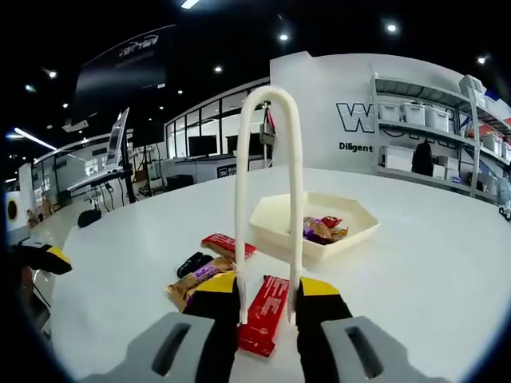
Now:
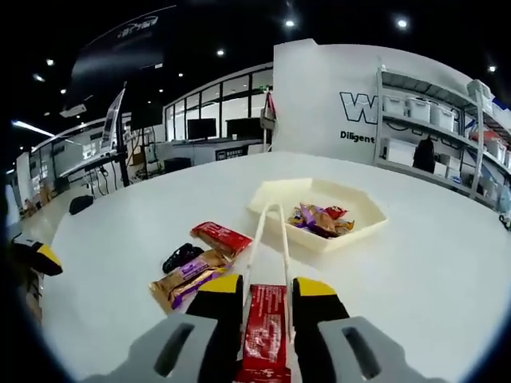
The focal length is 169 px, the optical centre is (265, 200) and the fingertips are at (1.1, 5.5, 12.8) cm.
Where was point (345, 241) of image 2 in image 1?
[341, 246]
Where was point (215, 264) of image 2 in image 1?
[225, 268]
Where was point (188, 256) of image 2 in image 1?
[199, 263]
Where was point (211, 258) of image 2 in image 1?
[221, 264]
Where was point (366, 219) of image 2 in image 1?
[360, 225]
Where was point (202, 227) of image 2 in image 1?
[211, 238]
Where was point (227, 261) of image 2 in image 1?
[235, 265]
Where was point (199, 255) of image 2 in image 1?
[209, 261]
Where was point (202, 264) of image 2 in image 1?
[213, 268]
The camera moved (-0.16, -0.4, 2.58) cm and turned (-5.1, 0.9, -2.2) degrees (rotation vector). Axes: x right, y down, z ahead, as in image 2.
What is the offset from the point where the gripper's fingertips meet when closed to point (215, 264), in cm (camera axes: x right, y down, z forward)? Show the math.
In image 1: (225, 268)
Lens distortion: small
Without the rotation = (225, 268) rotated by (5.1, -0.9, 2.2) degrees = (221, 250)
Parallax in y = 250 - 264 = -14 px
Pixels from centre = 250 - 200 = 50 px
Depth = (focal length · move down - pixels from centre · move ahead) / parallax = (169 · (-0.4) - 50 · 2.58) / (-14) = (-67.6 - 129) / (-14) = -196.6 / (-14) = 14.0 cm
Right of the camera ≈ -4.5 cm
Down from the camera ≈ 5.8 cm
Offset = (right, down, depth) - fingertips = (-4.5, 5.8, 14.0) - (1.1, 5.5, 12.8) = (-5.6, 0.3, 1.2) cm
Between the fingers? no
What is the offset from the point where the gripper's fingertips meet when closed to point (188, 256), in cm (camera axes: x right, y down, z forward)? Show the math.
In image 1: (199, 263)
Lens distortion: noticeable, but triangulation still works here
Without the rotation = (199, 263) rotated by (5.1, -0.9, 2.2) degrees = (196, 244)
Parallax in y = 244 - 256 = -12 px
Pixels from centre = 244 - 200 = 44 px
Depth = (focal length · move down - pixels from centre · move ahead) / parallax = (169 · (-0.4) - 44 · 2.58) / (-12) = (-67.6 - 113.52) / (-12) = -181.12 / (-12) = 15.1 cm
Right of the camera ≈ -7.8 cm
Down from the camera ≈ 5.7 cm
Offset = (right, down, depth) - fingertips = (-7.8, 5.7, 15.1) - (1.1, 5.5, 12.8) = (-8.9, 0.2, 2.3) cm
Between the fingers? no
